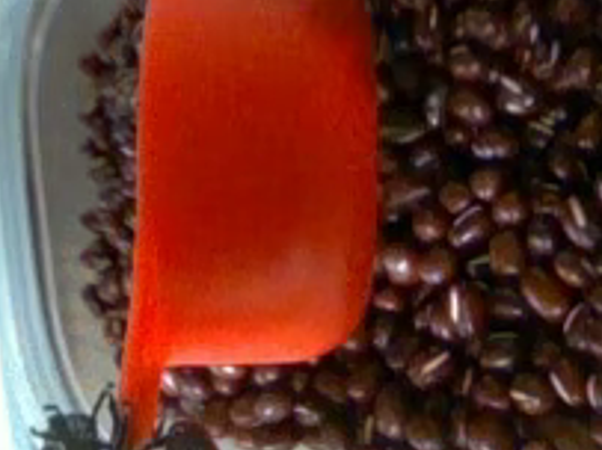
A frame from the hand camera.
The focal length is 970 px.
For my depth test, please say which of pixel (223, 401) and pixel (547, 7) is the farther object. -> Pixel (223, 401)
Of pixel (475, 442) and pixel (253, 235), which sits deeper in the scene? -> Pixel (475, 442)
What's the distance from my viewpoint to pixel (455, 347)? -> 15.6 cm
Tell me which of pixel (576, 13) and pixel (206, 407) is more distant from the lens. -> Pixel (206, 407)
